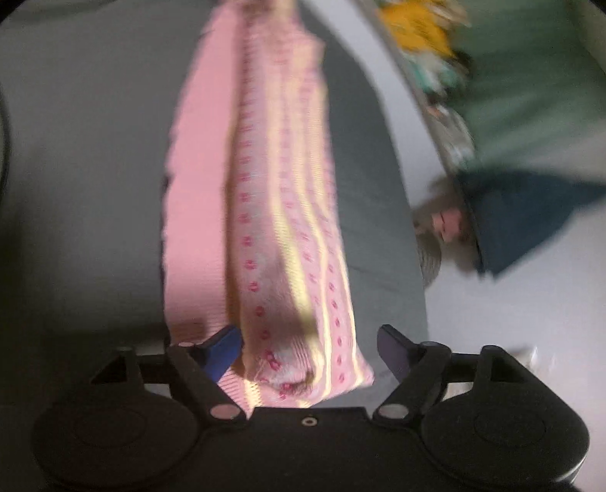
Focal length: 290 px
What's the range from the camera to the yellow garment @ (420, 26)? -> 0.868 m
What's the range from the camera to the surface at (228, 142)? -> 0.230 m
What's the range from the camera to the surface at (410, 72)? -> 1.019 m
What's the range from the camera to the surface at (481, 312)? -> 1.427 m
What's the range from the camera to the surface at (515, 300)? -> 1.320 m
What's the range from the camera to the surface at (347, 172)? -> 0.464 m
